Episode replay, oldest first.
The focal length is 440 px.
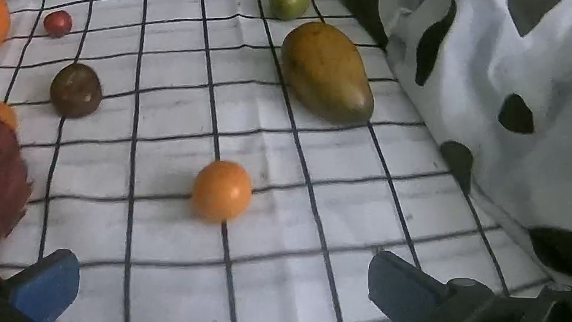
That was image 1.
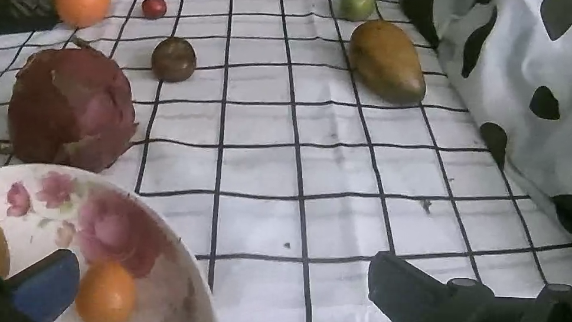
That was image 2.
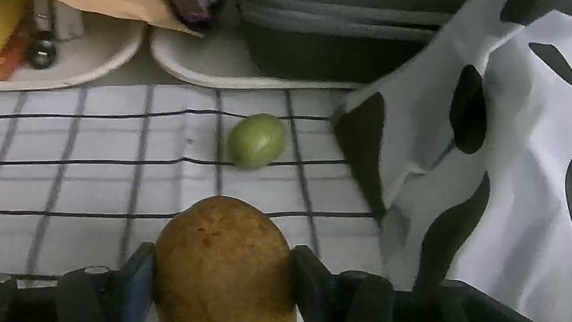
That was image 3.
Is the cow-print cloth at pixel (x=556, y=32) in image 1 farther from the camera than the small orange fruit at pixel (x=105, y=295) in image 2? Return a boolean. True
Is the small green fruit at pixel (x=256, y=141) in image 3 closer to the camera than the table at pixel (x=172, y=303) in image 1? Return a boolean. False
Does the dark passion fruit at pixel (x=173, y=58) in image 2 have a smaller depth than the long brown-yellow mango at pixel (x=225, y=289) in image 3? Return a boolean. False
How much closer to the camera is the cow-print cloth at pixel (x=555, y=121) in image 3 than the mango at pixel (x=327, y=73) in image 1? 3.7 inches
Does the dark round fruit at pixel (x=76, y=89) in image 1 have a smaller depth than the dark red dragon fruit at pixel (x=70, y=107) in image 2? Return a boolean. False
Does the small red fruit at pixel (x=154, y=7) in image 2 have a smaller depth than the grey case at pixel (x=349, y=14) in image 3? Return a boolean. False
